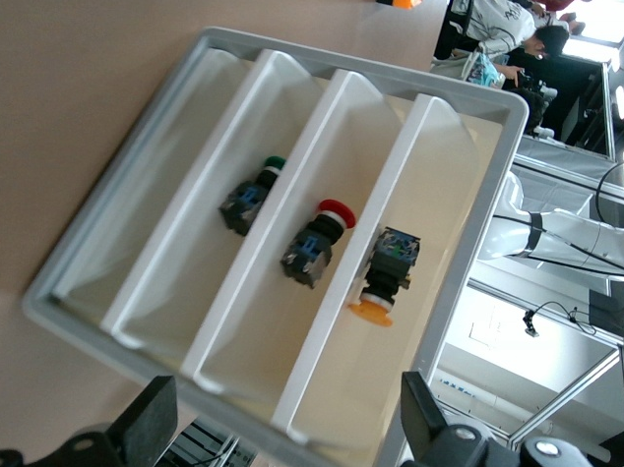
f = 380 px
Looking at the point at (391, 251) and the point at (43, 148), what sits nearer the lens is the point at (43, 148).
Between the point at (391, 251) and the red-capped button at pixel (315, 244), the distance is 6.7 cm.
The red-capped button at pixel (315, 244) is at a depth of 34.4 cm.
